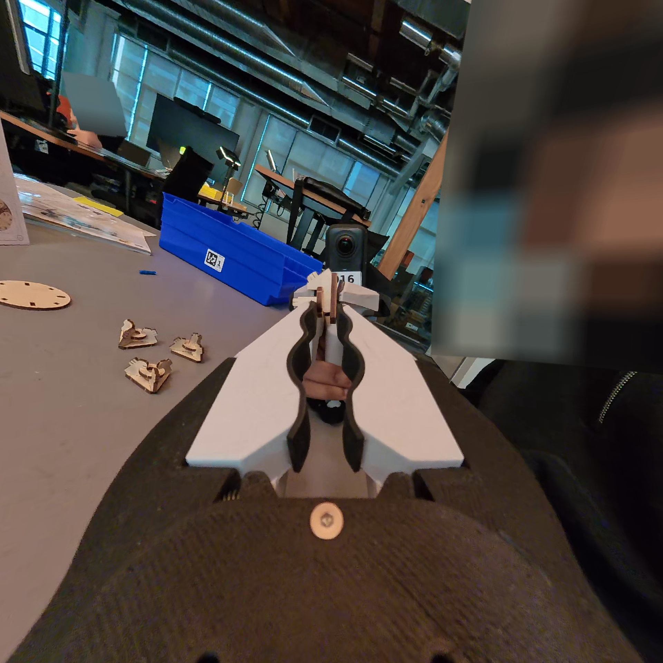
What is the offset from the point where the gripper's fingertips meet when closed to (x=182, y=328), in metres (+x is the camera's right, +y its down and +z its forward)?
(-0.170, 0.011, 0.164)

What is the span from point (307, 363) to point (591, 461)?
0.752ft

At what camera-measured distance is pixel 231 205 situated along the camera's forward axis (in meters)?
4.15

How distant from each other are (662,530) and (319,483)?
200 millimetres

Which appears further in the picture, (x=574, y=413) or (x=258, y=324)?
(x=258, y=324)

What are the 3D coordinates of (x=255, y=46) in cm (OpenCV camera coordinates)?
(-112.1, -417.4, 407.8)

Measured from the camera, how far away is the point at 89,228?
456 millimetres

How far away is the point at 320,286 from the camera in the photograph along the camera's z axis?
0.493 ft

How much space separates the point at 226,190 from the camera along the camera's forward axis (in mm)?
3794

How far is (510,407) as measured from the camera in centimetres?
26.4

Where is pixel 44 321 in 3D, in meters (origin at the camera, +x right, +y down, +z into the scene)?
(-0.236, -0.008, 0.229)

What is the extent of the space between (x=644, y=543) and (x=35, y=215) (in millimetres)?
695

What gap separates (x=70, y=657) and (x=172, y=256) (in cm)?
60.6

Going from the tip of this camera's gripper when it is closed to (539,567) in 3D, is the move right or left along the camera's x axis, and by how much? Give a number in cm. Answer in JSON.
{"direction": "right", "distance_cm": 3.6}

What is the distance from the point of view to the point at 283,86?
15.361 feet

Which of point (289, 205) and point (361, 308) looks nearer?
point (361, 308)

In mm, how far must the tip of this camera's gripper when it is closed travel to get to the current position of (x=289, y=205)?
2019

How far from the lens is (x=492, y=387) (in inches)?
11.57

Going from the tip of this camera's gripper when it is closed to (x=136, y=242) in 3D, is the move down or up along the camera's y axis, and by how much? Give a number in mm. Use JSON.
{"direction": "up", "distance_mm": 143}

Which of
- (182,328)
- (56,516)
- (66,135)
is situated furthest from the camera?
(66,135)

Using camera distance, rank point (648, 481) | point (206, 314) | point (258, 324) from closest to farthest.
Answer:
point (648, 481), point (206, 314), point (258, 324)

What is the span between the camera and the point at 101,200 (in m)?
2.13

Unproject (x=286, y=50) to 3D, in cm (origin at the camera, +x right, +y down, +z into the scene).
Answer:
(-62.8, -391.0, 387.6)

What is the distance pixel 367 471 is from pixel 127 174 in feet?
8.62

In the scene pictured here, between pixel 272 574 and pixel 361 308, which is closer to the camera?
pixel 272 574

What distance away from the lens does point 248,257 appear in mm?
500
